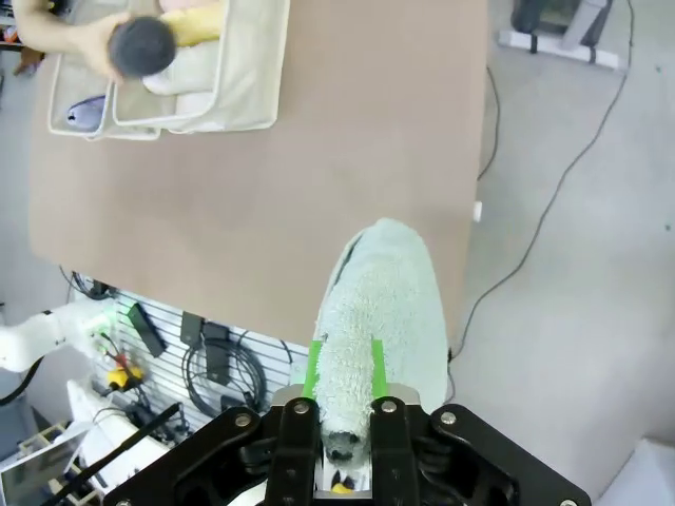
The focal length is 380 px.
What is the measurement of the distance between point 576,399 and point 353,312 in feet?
5.232

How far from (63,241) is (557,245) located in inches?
61.74

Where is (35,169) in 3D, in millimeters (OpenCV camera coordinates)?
(-871, -266, 834)

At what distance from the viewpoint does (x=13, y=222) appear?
8.139ft

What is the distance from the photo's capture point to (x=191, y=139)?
1.999 ft

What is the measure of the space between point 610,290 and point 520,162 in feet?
1.951

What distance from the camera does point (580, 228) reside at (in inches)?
47.20

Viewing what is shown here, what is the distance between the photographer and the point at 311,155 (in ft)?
1.769

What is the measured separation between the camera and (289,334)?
0.610 m

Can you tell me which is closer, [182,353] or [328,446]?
[328,446]

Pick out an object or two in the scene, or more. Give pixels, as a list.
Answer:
- pale teal-grey towel (381, 299)

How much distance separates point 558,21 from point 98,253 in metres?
1.591

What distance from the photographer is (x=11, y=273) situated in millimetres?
2639

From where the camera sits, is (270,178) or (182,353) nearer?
(270,178)

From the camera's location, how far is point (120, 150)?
0.679 m

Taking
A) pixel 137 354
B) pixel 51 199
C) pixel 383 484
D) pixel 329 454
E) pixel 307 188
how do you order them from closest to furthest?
pixel 383 484 → pixel 329 454 → pixel 307 188 → pixel 51 199 → pixel 137 354

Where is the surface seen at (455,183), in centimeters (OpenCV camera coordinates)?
(15.2, -10.2, 47.9)

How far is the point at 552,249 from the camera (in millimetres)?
1252
